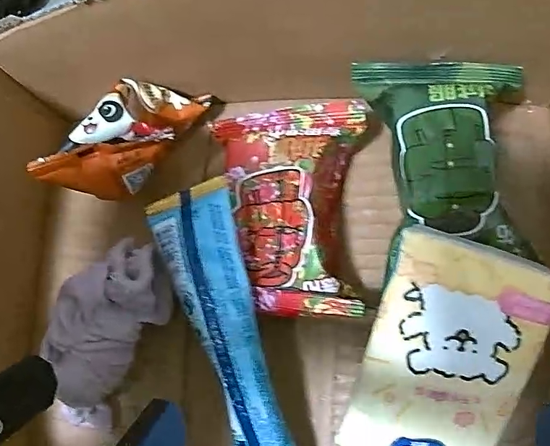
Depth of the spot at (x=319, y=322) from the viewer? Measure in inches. 8.5 in
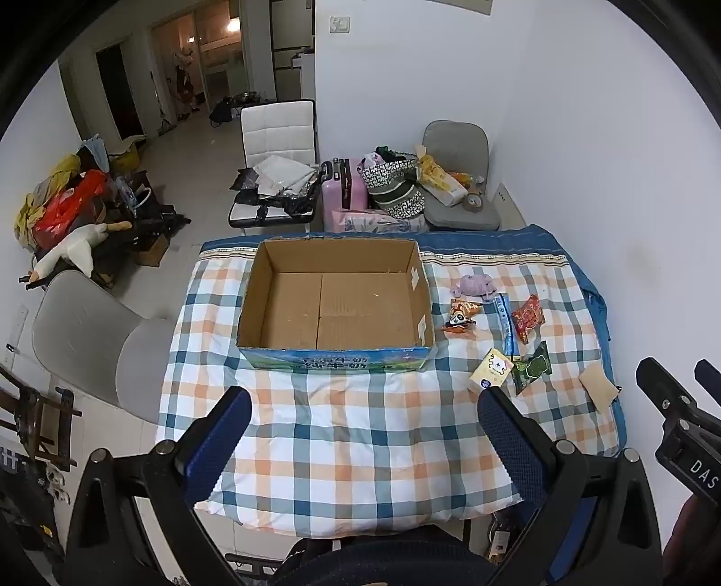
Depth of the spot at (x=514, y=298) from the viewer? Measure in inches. 24.1 in
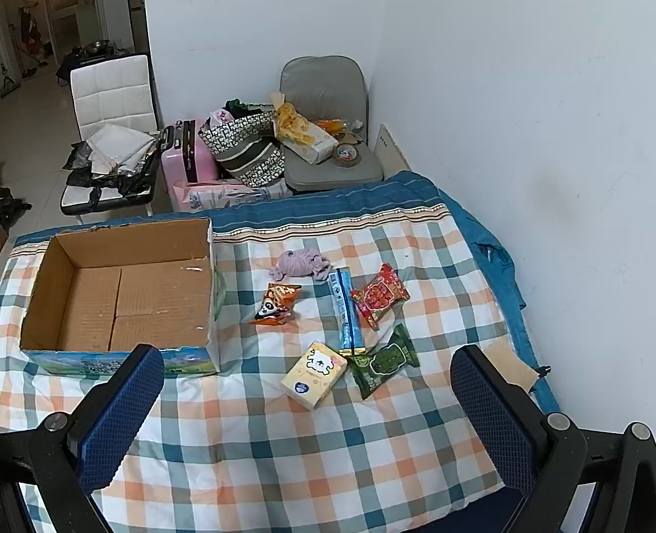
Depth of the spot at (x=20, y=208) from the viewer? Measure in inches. 58.0 in
